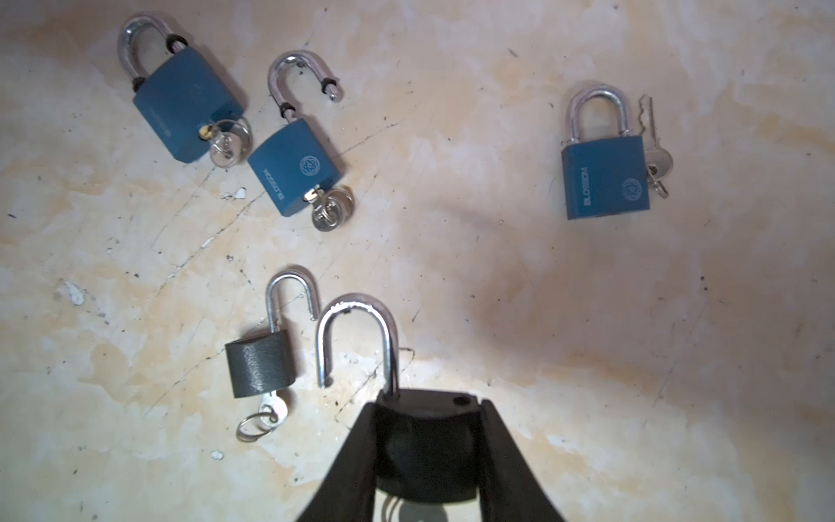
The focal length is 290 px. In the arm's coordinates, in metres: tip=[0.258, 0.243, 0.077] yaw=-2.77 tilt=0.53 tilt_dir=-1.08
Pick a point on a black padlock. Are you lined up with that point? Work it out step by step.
Black padlock: pixel (425, 446)
Where the gripper would land: (419, 422)
Offset right in the image ≈ 0.002 m
Offset up in the image ≈ -0.001 m
Image right, in the arm's axes = (cos(yaw), sin(yaw)) = (cos(-2.77), sin(-2.77)) = (-0.932, -0.363)
Image up, in the arm's axes = (-sin(yaw), cos(yaw)) = (0.363, -0.932)
Move = offset right · image right + offset up · image up = 0.002 · (-0.932, -0.363) + (-0.001) · (0.363, -0.932) = (-0.002, 0.000) m
New position = tip + move = (0.258, 0.243) + (-0.002, 0.000) = (0.256, 0.243) m
Length of the move = √((-0.002)² + 0.000²) = 0.002 m
Lined up (within 0.02 m)? 0.002 < 0.02, so yes
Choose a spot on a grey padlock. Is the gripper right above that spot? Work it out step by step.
Grey padlock: pixel (259, 368)
Where the gripper would land: (419, 422)
Offset right in the image ≈ -0.090 m
Offset up in the image ≈ -0.002 m
Image right, in the arm's axes = (cos(yaw), sin(yaw)) = (cos(-2.77), sin(-2.77)) = (-0.932, -0.363)
Image up, in the arm's axes = (-sin(yaw), cos(yaw)) = (0.363, -0.932)
Move = offset right · image right + offset up · image up = -0.090 · (-0.932, -0.363) + (-0.002) · (0.363, -0.932) = (0.083, 0.035) m
New position = tip + move = (0.258, 0.243) + (0.083, 0.035) = (0.341, 0.278) m
Length of the move = √(0.083² + 0.035²) = 0.090 m
Lined up (within 0.02 m)? 0.090 ≥ 0.02, so no
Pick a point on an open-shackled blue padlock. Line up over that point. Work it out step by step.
Open-shackled blue padlock: pixel (294, 177)
Where the gripper would land: (419, 422)
Offset right in the image ≈ -0.068 m
Offset up in the image ≈ 0.092 m
Image right, in the arm's axes = (cos(yaw), sin(yaw)) = (cos(-2.77), sin(-2.77)) = (-0.932, -0.363)
Image up, in the arm's axes = (-sin(yaw), cos(yaw)) = (0.363, -0.932)
Move = offset right · image right + offset up · image up = -0.068 · (-0.932, -0.363) + 0.092 · (0.363, -0.932) = (0.097, -0.061) m
New position = tip + move = (0.258, 0.243) + (0.097, -0.061) = (0.355, 0.182) m
Length of the move = √(0.097² + (-0.061)²) = 0.115 m
Already lined up (within 0.02 m)? 0.115 ≥ 0.02, so no
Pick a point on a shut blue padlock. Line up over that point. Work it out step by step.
Shut blue padlock: pixel (185, 107)
Where the gripper would land: (419, 422)
Offset right in the image ≈ -0.127 m
Offset up in the image ≈ 0.128 m
Image right, in the arm's axes = (cos(yaw), sin(yaw)) = (cos(-2.77), sin(-2.77)) = (-0.932, -0.363)
Image up, in the arm's axes = (-sin(yaw), cos(yaw)) = (0.363, -0.932)
Move = offset right · image right + offset up · image up = -0.127 · (-0.932, -0.363) + 0.128 · (0.363, -0.932) = (0.165, -0.073) m
New position = tip + move = (0.258, 0.243) + (0.165, -0.073) = (0.423, 0.170) m
Length of the move = √(0.165² + (-0.073)²) = 0.180 m
Already lined up (within 0.02 m)? 0.180 ≥ 0.02, so no
